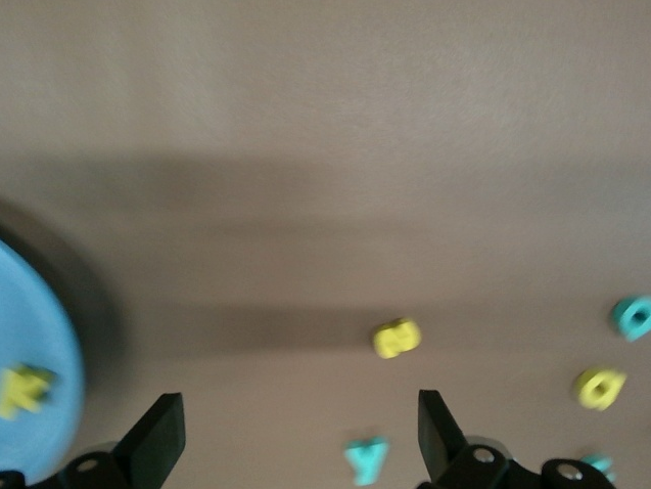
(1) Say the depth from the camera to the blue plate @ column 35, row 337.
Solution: 23.0 centimetres.
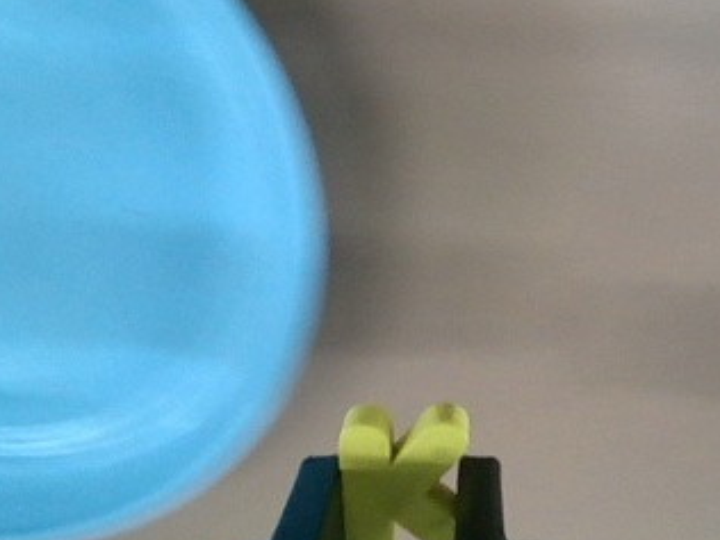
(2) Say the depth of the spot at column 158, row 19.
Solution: 21.2 centimetres.
